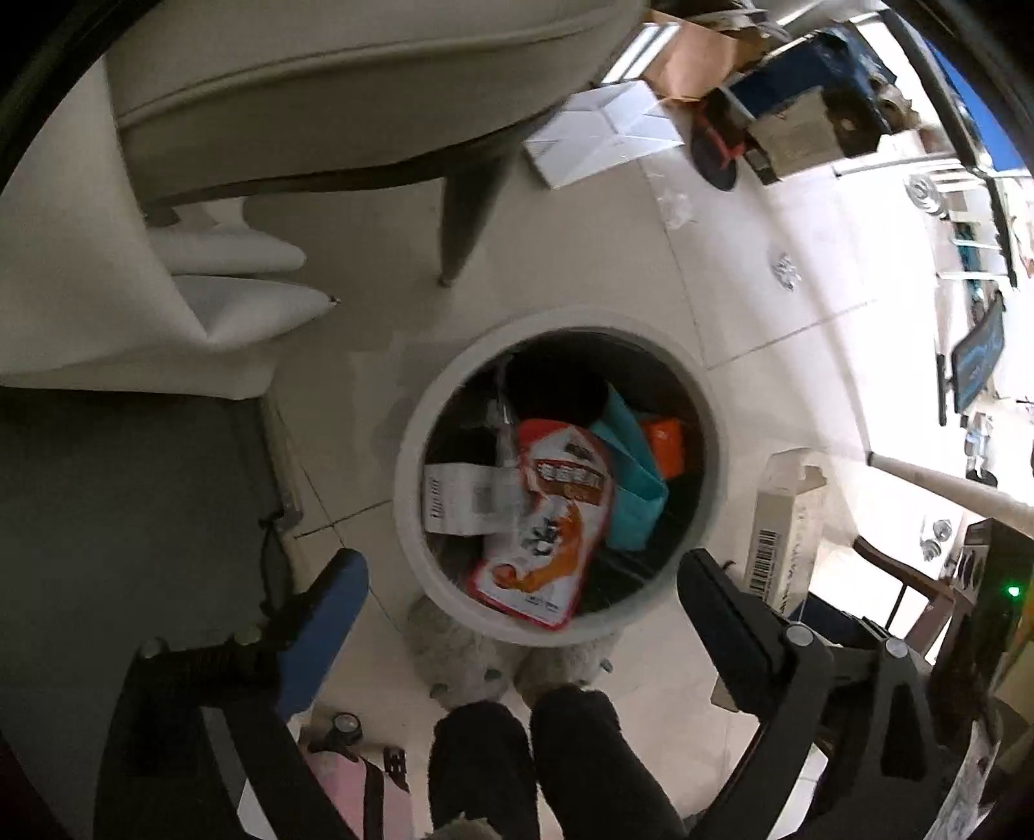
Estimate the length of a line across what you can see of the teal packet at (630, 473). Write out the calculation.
Actual span ≈ 13.3 cm
Edges: (619, 393), (642, 550)
Apparent span = √((642 - 619)² + (550 - 393)²) = 159 px
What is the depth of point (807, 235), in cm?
55.0
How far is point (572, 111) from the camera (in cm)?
39.5
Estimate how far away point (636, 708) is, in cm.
69.7
